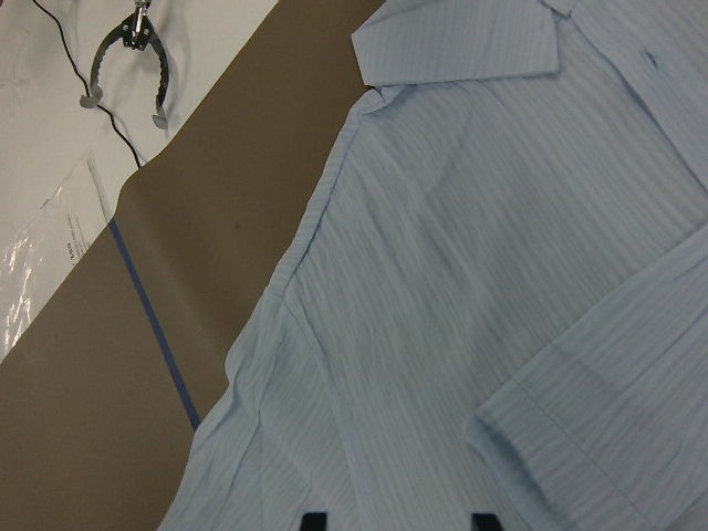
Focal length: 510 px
* **point (x=74, y=63) depth:** 0.748m
* **spatial distance point (x=241, y=123) to point (x=467, y=280):** 0.223m
* **point (x=562, y=389) range from camera:** 0.257m
* **estimated depth of point (x=467, y=280):** 0.290m
* **point (x=241, y=123) z distance from camera:** 0.401m
* **farther target (point (x=578, y=291), point (x=121, y=106)):** point (x=121, y=106)
* **point (x=225, y=323) distance to camera:** 0.391m
* **point (x=74, y=63) to point (x=578, y=291) straight line:** 0.781m
